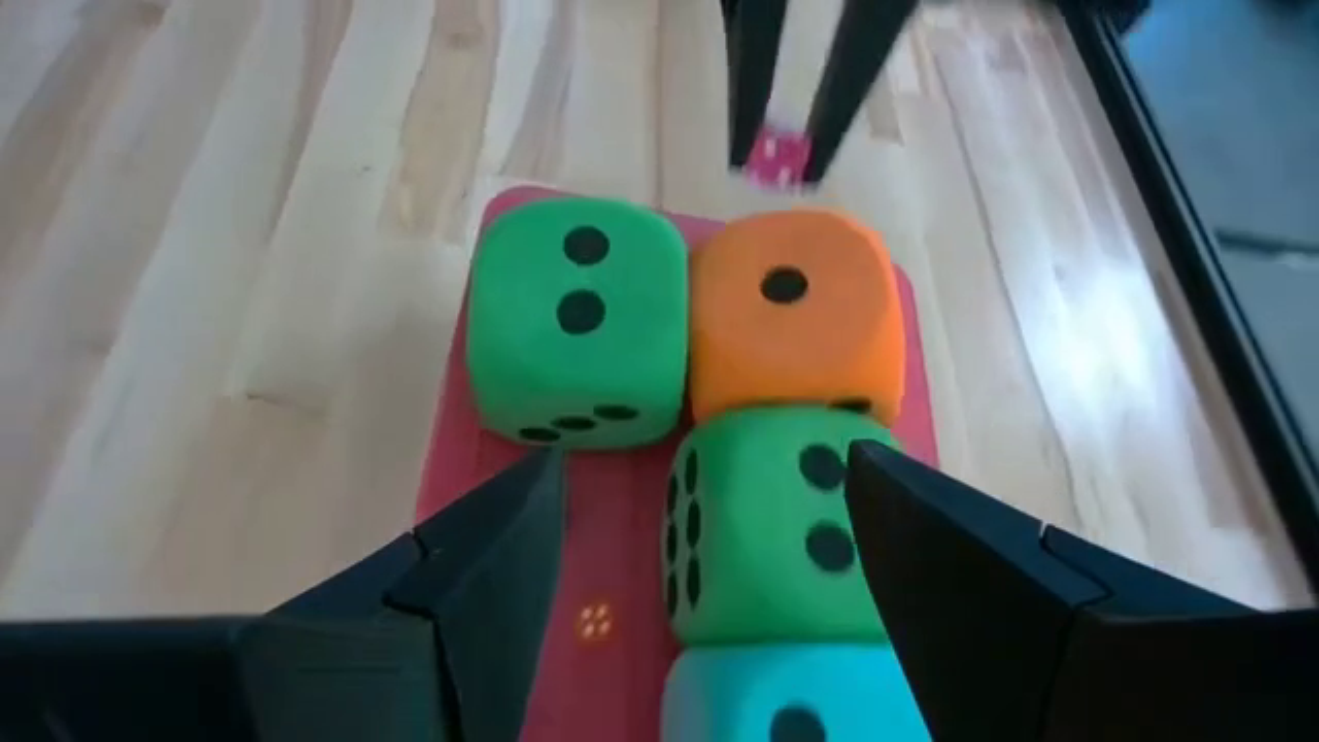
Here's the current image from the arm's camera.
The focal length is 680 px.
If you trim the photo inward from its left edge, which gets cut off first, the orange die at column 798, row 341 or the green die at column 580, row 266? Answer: the green die
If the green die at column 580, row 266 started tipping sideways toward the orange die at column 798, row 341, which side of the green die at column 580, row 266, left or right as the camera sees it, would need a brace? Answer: right
